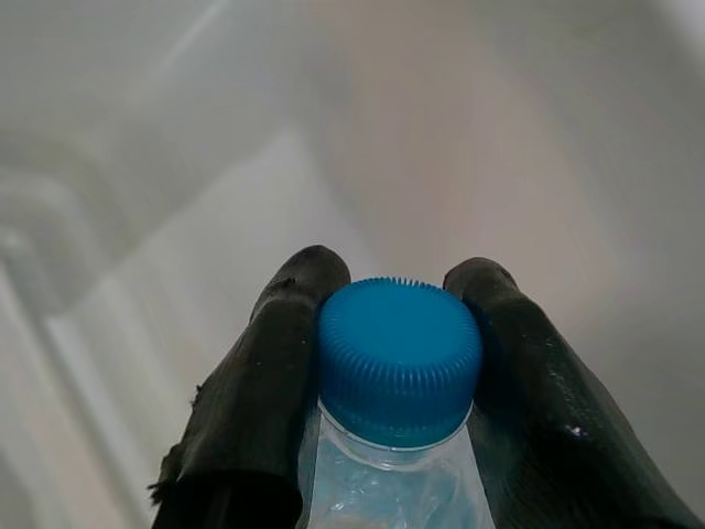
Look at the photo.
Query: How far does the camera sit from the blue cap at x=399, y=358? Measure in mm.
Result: 67mm.
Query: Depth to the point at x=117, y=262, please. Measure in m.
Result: 0.234m.
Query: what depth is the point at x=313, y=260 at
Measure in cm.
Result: 8.9cm.
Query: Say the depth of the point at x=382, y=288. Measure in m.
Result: 0.080m.
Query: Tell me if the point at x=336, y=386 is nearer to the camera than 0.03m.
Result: No.
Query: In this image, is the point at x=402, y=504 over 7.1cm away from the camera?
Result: Yes.
